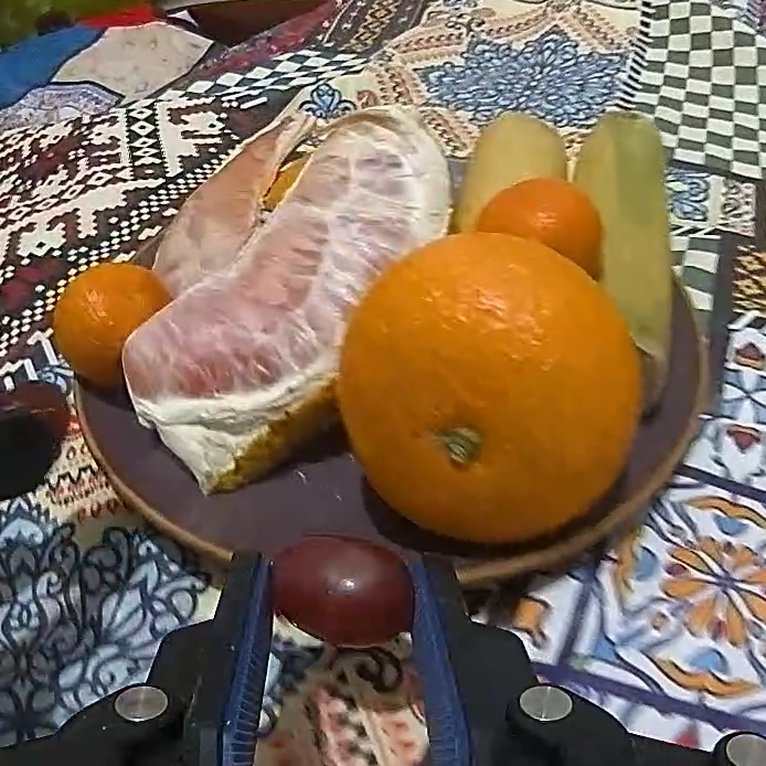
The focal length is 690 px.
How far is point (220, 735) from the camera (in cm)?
7.5
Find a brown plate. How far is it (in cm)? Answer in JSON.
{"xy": [319, 493], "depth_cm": 17.5}
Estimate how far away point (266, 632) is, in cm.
10.1
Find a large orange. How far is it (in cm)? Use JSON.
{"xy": [491, 369], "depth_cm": 12.2}
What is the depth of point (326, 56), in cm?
44.3
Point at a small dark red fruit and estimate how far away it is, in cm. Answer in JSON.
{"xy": [338, 587], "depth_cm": 11.5}
